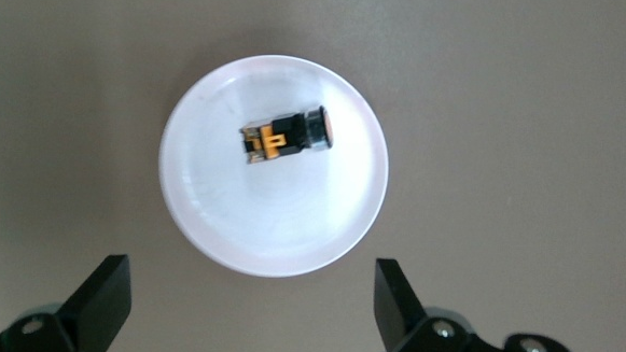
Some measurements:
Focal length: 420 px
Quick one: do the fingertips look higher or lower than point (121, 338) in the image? higher
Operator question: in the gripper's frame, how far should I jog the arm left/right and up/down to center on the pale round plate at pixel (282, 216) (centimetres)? right 1.2; down 4.9
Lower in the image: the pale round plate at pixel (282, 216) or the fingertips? the fingertips
